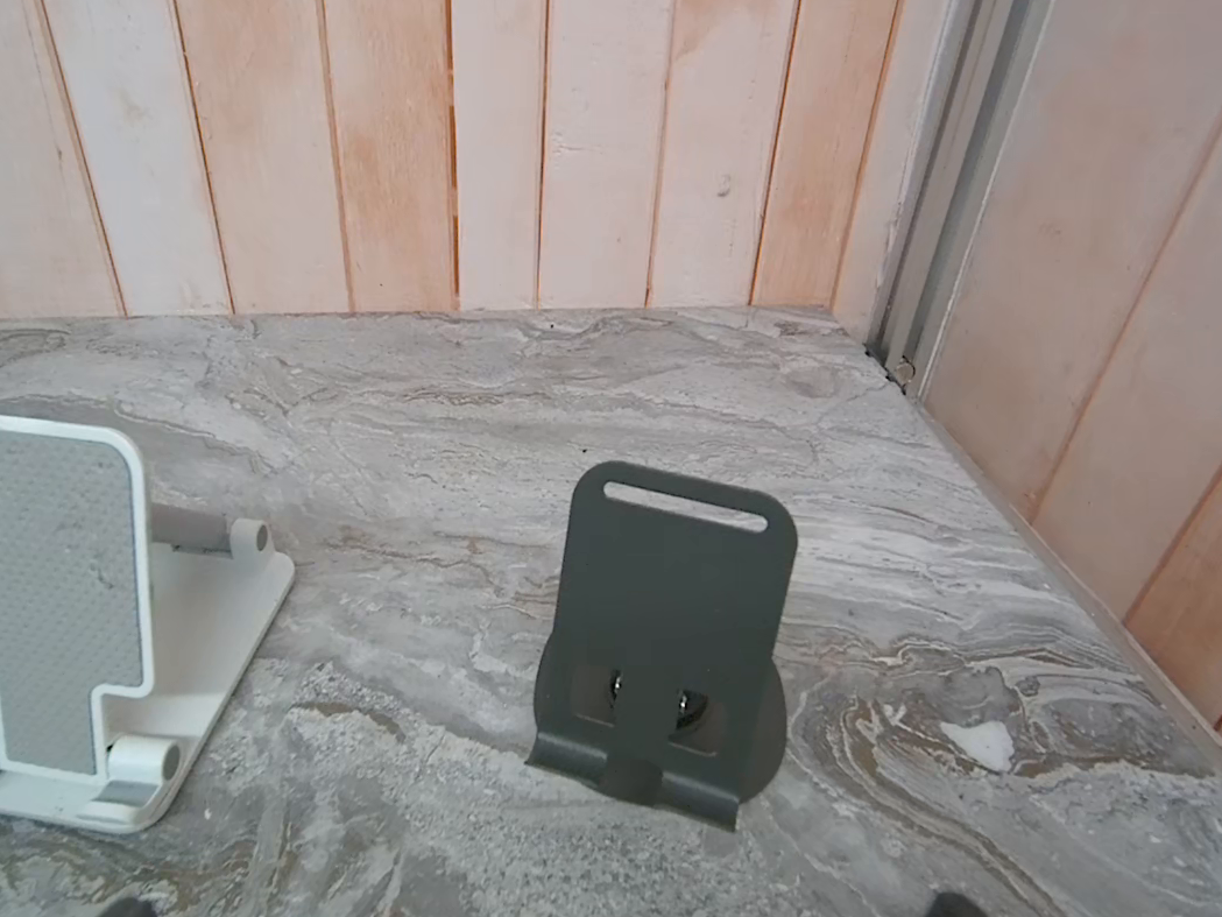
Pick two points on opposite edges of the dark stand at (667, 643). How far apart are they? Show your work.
Physical size ≈ 6.0 cm
Edges: (554, 621), (775, 665)
Size in the image = √((775 − 554)² + (665 − 621)²) = 225 px
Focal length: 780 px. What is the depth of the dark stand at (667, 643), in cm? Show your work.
Distance from the camera = focal length × physical size ÷ size in the image = 780 × 6.0 ÷ 225 = 20.8 cm
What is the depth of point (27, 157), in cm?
43.1
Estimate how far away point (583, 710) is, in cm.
22.4
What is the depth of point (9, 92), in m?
0.414
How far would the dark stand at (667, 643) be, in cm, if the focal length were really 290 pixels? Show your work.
Distance from the camera = focal length × physical size ÷ size in the image = 290 × 6.0 ÷ 225 = 7.7 cm
